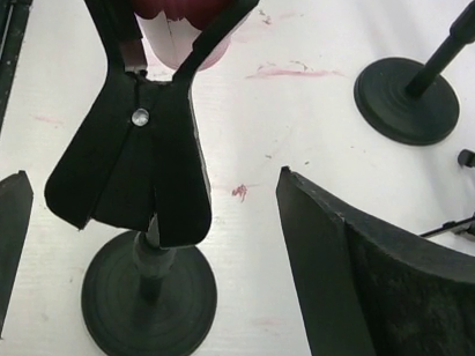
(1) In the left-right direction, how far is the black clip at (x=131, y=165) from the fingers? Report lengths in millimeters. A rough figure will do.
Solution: Roughly 4 mm to the left for the black clip at (x=131, y=165).
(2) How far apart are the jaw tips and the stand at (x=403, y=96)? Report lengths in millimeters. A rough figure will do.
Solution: About 420 mm from the stand at (x=403, y=96).
